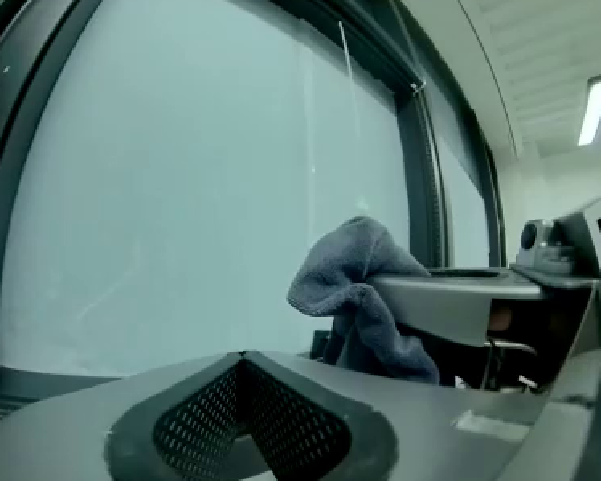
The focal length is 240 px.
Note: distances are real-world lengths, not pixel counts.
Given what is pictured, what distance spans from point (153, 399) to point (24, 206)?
0.246m

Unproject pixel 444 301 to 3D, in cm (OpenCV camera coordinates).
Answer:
(8.0, 3.4, 13.2)

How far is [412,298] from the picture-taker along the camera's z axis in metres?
0.142

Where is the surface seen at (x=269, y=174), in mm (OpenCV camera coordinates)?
(-44, -97, 347)

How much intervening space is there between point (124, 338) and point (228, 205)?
8.00 inches

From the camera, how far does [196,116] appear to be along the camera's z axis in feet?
0.889

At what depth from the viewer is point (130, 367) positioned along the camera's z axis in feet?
0.678

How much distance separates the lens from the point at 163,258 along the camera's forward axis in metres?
0.238

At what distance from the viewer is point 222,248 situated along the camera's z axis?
0.953 ft

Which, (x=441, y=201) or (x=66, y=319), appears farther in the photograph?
(x=441, y=201)

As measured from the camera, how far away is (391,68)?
584 mm

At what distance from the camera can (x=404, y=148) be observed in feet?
2.187

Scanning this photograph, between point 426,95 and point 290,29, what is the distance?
480 millimetres

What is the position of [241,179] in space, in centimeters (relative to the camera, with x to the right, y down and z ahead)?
(-7.7, -8.3, 31.5)

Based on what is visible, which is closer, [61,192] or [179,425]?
[179,425]

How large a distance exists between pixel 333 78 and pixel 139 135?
1.473 feet

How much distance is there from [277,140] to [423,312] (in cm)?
31.5

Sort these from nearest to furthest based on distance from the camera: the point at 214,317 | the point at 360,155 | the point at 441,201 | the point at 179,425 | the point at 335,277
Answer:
1. the point at 179,425
2. the point at 335,277
3. the point at 214,317
4. the point at 360,155
5. the point at 441,201

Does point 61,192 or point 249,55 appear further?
point 249,55

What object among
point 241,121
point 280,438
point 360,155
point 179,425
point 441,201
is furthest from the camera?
point 441,201

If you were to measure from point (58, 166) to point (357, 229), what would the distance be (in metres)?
0.285

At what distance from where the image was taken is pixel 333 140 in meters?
0.460

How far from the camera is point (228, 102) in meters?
0.306
